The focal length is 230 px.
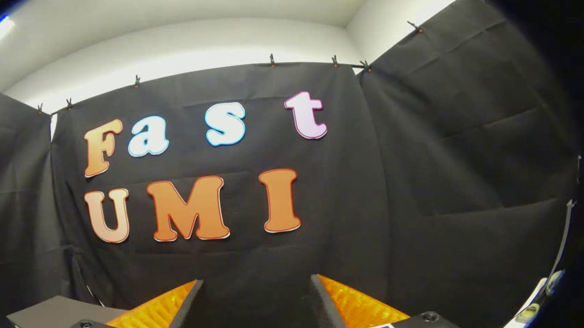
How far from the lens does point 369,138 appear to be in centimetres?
113.5

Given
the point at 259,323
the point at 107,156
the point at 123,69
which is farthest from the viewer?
the point at 123,69

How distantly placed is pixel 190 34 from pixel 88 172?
187.3cm

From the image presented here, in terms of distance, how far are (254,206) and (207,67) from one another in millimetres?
997

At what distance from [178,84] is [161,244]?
1.004m

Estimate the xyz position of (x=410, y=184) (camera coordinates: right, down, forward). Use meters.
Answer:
(0.577, 0.092, 0.983)

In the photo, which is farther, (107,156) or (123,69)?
(123,69)

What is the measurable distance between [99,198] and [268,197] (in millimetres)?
922

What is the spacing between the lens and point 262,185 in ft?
3.183

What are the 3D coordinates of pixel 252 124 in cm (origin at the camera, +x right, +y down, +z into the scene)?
(-18.4, -22.0, 105.2)

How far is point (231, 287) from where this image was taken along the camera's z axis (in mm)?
836

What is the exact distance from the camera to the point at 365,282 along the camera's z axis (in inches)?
35.69

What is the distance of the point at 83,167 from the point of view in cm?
90.1

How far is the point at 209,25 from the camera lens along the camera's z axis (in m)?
1.913

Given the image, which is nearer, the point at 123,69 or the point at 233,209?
the point at 233,209

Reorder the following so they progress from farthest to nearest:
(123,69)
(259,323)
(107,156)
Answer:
(123,69), (107,156), (259,323)

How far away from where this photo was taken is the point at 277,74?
1187 millimetres

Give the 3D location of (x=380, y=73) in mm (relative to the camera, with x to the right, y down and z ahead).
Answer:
(581, -676, 1269)

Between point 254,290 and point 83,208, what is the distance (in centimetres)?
109.3

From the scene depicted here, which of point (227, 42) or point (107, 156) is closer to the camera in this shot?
point (107, 156)

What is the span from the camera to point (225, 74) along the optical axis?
115.6cm

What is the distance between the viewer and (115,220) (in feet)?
2.805

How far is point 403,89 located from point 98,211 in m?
1.838
